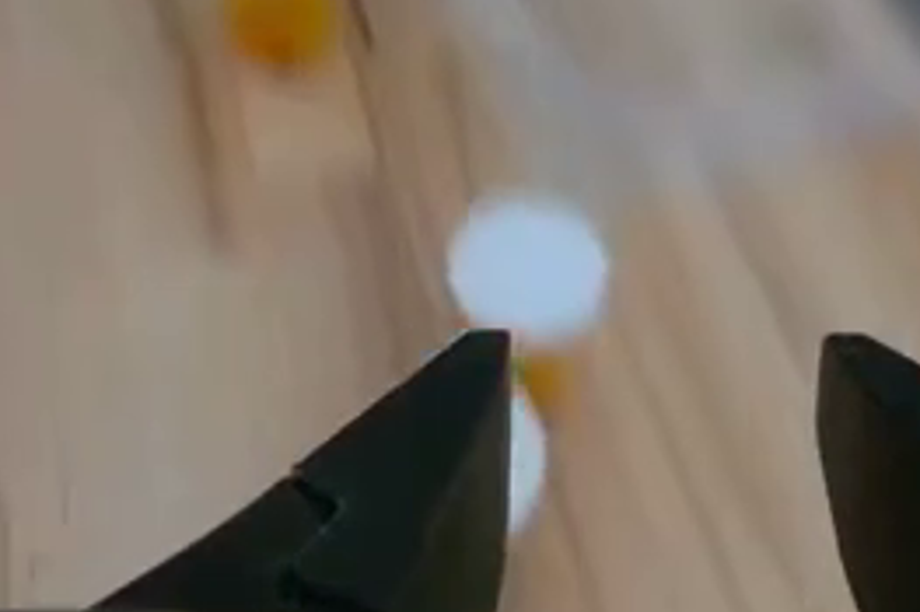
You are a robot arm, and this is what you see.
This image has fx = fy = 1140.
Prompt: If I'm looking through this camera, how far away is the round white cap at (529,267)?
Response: 0.321 meters.

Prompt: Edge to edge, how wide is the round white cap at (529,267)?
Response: 0.045 meters.

